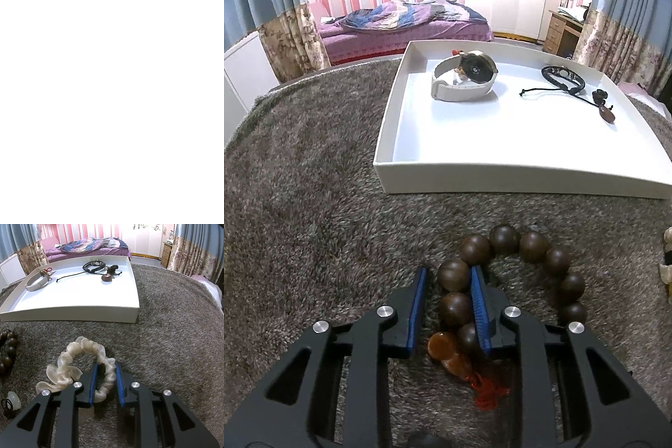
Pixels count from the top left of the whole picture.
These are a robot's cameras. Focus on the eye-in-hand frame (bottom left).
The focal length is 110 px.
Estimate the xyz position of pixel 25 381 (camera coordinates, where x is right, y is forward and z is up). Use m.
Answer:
(-0.127, 0.108, -0.068)

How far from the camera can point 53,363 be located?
127 mm

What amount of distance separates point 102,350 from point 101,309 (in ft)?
0.179

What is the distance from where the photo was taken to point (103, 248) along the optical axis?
4.771ft

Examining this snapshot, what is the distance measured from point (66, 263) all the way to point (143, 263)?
2.738 m

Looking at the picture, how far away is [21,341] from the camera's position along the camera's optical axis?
0.471ft

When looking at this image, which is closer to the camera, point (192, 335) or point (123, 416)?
point (123, 416)

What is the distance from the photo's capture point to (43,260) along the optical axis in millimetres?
951

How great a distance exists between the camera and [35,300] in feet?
0.662

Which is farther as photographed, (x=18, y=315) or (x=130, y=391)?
(x=18, y=315)

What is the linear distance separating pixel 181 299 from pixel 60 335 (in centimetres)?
27.0

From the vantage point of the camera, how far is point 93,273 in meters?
0.248

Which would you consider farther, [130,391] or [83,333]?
[83,333]

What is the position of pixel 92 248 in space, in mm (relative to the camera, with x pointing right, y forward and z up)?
(-338, 1447, 1624)

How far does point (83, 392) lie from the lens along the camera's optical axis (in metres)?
0.069

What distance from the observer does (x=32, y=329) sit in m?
0.158

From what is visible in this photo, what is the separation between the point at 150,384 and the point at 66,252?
2.369 meters
